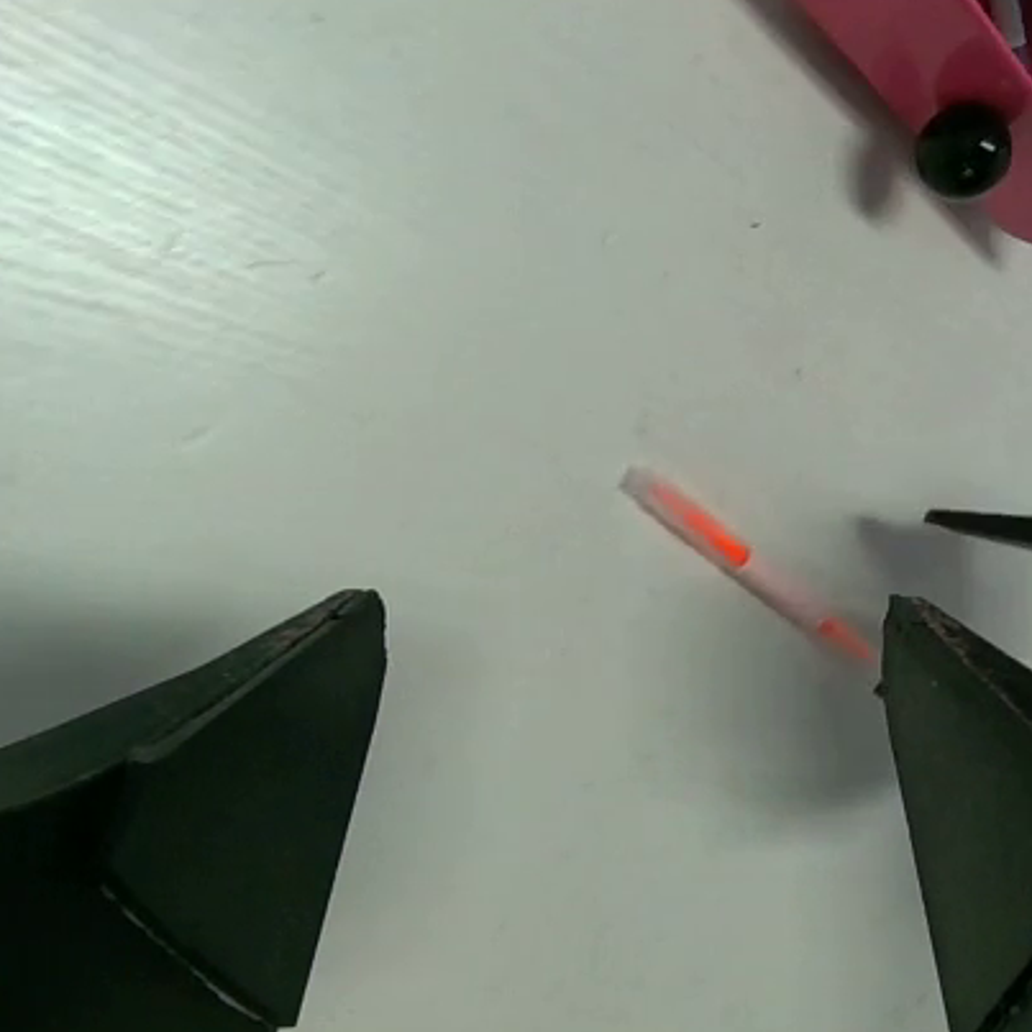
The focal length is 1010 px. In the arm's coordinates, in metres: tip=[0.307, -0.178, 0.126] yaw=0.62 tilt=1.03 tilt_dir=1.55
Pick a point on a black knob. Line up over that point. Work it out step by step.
Black knob: pixel (966, 147)
Spot straight below the gripper: (296, 533)
Offset right in the image ≈ 0.202 m
Offset up in the image ≈ 0.108 m
Image right, in the arm's axes = (cos(yaw), sin(yaw)) = (cos(0.62), sin(0.62)) = (0.814, 0.581)
Image up, in the arm's axes = (-sin(yaw), cos(yaw)) = (-0.581, 0.814)
Move = offset right * image right + offset up * image up = 0.202 * (0.814, 0.581) + 0.108 * (-0.581, 0.814) = (0.102, 0.205) m
Goal = tip + move = (0.307, -0.178) + (0.102, 0.205) = (0.409, 0.027) m
Distance to move = sqrt(0.102^2 + 0.205^2) = 0.229 m
Lined up to begin with (within 0.02 m)? 0.229 >= 0.02, so no
